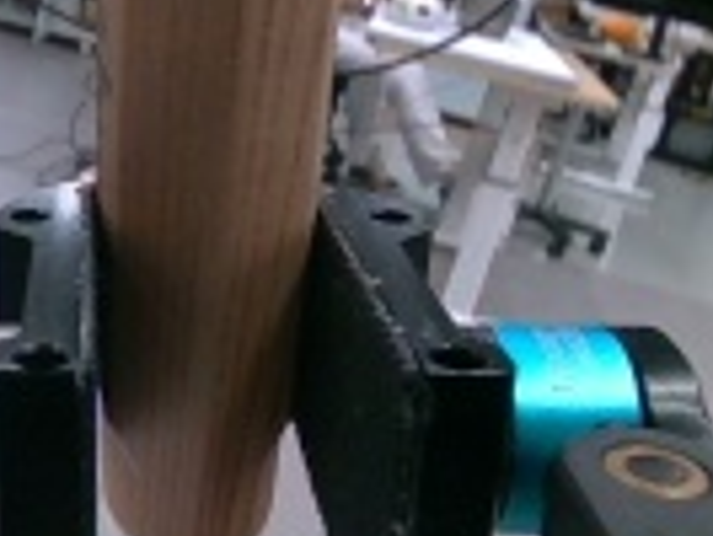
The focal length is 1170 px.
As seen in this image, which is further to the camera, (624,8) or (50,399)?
(624,8)

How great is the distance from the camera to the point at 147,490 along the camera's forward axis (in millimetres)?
107

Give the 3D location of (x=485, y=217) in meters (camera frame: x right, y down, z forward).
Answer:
(0.306, -0.130, 3.070)

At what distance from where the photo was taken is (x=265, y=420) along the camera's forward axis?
0.349 ft

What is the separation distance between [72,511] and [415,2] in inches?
118.29

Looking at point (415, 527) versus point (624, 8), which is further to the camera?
point (624, 8)

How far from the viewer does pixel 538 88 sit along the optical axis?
8.975 feet

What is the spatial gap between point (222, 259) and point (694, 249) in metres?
4.73

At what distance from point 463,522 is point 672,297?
398.8cm

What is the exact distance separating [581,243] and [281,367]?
13.833 feet

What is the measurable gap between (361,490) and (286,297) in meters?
0.02

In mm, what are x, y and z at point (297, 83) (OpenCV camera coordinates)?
(-5, -15, 92)

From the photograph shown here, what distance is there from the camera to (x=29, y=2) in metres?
4.61

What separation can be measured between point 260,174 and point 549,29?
148.67 inches

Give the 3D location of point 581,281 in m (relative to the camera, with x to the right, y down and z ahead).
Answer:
(0.665, 0.038, 3.828)

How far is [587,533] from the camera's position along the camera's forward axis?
73 millimetres

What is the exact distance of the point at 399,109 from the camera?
3.77 metres

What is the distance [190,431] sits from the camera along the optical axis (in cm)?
10.2

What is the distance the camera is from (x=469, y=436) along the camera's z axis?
0.08 meters

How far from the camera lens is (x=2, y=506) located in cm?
7.6

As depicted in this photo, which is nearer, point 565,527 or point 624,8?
point 565,527
